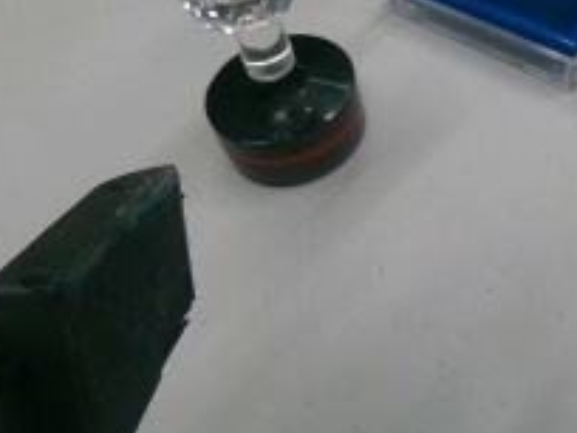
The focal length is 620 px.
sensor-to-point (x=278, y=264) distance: 7.9 in
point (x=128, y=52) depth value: 11.4 in
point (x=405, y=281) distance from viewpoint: 7.2 in
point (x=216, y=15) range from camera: 7.0 in
